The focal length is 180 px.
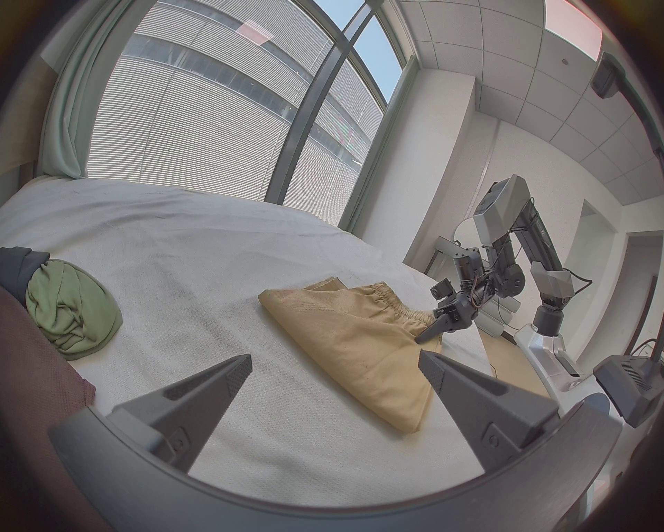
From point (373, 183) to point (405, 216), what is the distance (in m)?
0.565

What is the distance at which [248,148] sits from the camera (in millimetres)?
1056

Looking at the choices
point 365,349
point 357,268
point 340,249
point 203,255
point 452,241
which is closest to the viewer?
point 365,349

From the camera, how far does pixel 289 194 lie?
148.1 centimetres

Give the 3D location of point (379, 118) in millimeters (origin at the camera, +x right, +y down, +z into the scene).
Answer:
(591, -1831, 1794)

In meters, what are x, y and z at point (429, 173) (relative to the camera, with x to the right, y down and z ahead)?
(1.084, -1.034, 1.717)

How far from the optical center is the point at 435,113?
1.541 meters

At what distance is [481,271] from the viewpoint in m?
0.278

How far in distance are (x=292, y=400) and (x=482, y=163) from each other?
323.3cm

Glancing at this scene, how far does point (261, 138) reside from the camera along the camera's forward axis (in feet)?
3.561

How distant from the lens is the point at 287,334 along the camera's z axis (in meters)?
0.224

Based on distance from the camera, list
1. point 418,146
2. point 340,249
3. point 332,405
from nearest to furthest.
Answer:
point 332,405 < point 340,249 < point 418,146

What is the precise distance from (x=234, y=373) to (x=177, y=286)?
214mm

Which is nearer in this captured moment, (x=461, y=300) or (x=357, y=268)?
(x=461, y=300)

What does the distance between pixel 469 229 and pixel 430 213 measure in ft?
2.401

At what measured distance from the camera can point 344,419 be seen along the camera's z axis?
0.145 m

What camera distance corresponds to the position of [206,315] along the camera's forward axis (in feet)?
0.621

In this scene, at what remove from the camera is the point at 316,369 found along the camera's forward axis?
19.3 centimetres

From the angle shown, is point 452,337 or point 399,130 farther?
point 399,130

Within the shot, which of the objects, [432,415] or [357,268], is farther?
[357,268]

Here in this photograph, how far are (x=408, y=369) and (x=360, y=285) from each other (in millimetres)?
295

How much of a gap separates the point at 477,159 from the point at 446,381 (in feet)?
10.468

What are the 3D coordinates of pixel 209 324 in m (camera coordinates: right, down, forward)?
(-0.145, 0.068, 0.180)
